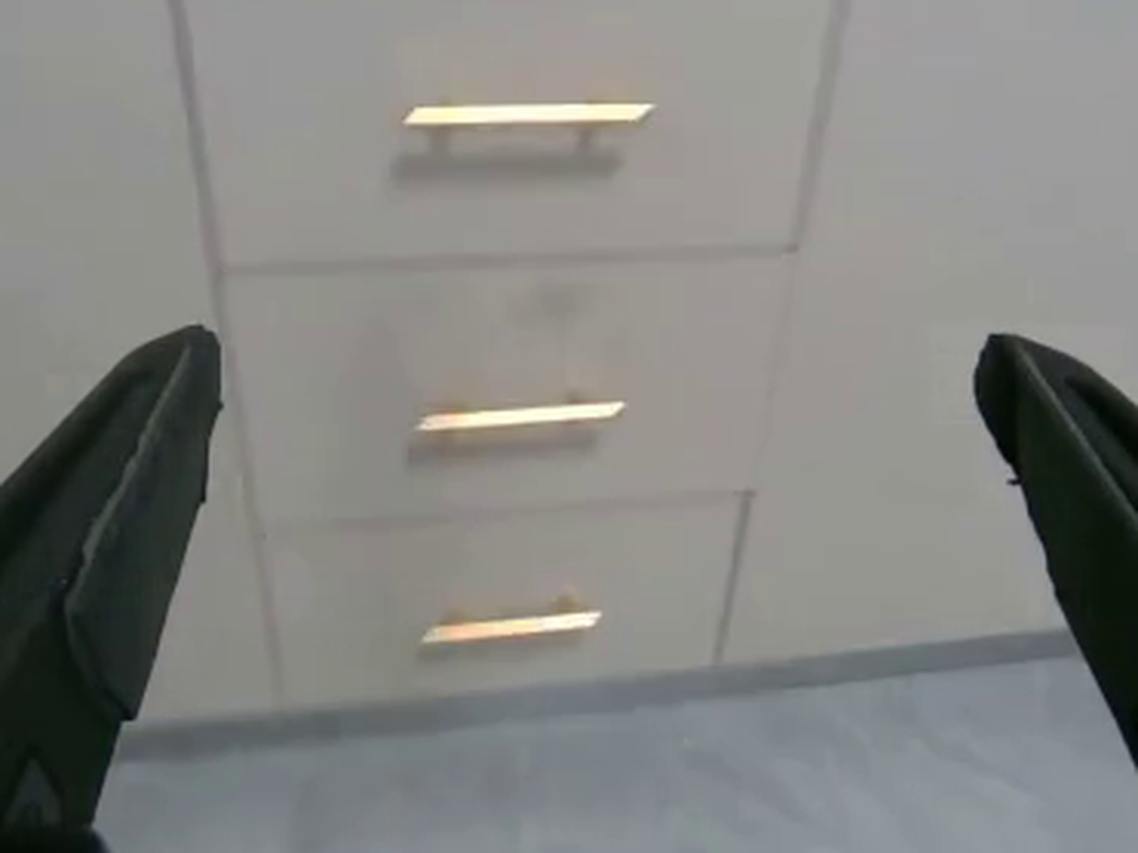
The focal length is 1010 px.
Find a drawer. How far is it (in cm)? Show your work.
Location: (363, 23)
Opposite edges: (197, 95), (814, 95)
Size in pixels = 814 − 197 = 617 px
True size ≈ 40.0 cm
Distance = focal length × true size / size in pixels = 1010 × 40.0 / 617 = 65.5 cm
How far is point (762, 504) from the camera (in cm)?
89.9
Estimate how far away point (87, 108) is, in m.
0.60
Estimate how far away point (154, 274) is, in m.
0.67
